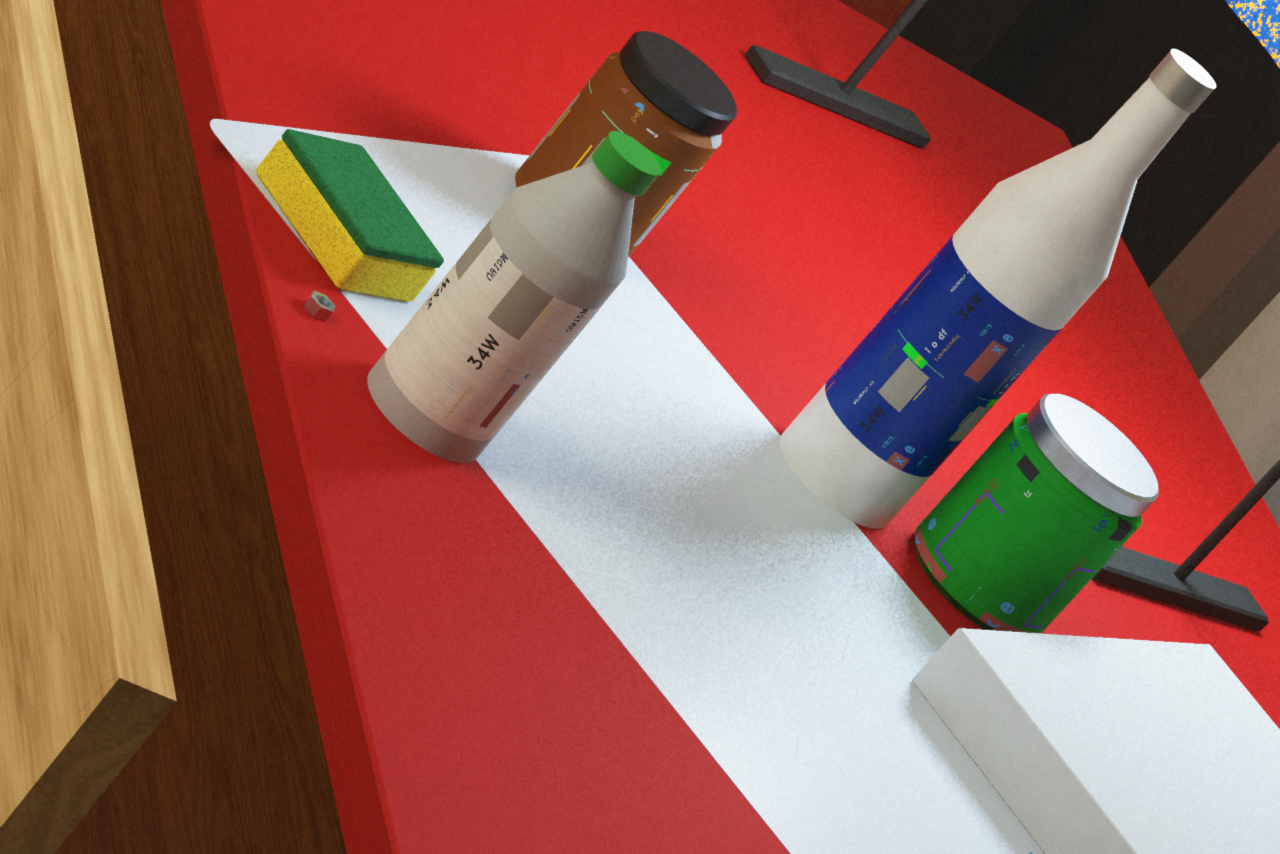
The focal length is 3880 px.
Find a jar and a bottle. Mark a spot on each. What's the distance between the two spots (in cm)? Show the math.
Jar: at (1036, 516), depth ≈ 205.2 cm
Bottle: at (982, 310), depth ≈ 202.5 cm
Difference in the image plane ≈ 11.2 cm
Depth difference = 205.2 − 202.5 = 2.7 cm
Distance = √(difference in the image plane² + depth difference²) = √(11.2² + 2.7²) = 11.5 cm
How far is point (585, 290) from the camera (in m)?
1.79
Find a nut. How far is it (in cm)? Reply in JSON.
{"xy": [319, 306], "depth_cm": 185.5}
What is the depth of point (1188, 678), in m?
2.11
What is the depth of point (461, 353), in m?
1.80
